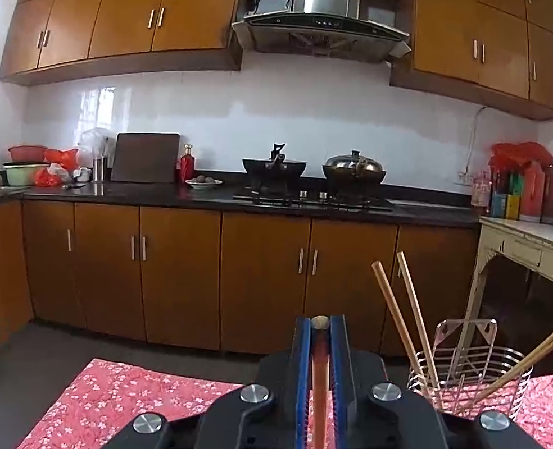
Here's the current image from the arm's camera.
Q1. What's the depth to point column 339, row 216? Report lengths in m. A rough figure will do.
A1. Roughly 1.37 meters from the viewpoint.

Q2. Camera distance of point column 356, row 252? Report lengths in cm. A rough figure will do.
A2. 140 centimeters.

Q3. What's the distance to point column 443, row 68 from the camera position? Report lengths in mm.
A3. Somewhere near 1419 millimeters.

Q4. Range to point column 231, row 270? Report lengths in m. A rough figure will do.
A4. 1.43 meters from the camera.

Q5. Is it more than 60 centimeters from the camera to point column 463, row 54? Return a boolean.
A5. true

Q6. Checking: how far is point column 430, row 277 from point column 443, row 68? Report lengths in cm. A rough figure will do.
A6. Close to 101 centimeters.

